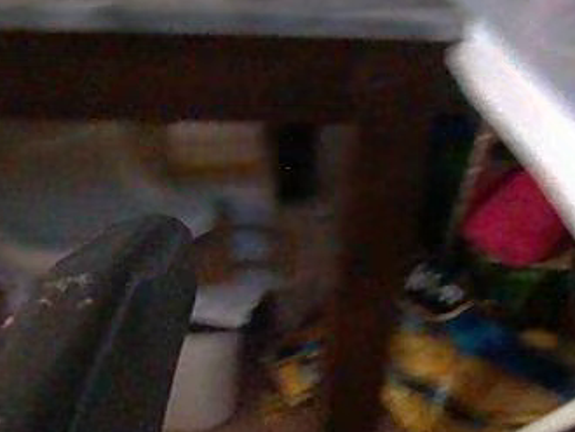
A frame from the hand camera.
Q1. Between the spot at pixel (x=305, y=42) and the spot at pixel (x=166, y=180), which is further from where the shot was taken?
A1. The more distant is the spot at pixel (x=166, y=180).

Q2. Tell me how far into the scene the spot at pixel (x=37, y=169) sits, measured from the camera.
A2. The camera is 946 mm from the spot at pixel (x=37, y=169).

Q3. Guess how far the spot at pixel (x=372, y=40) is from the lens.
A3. The camera is 480 mm from the spot at pixel (x=372, y=40).

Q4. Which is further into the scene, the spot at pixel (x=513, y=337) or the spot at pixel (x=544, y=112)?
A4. The spot at pixel (x=513, y=337) is the more distant one.

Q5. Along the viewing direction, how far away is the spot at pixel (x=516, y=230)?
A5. 838 mm.

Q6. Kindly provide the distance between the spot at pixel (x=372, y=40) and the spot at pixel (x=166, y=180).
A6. Just about 536 mm.

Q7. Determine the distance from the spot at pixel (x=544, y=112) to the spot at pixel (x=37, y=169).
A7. It comes to 729 mm.

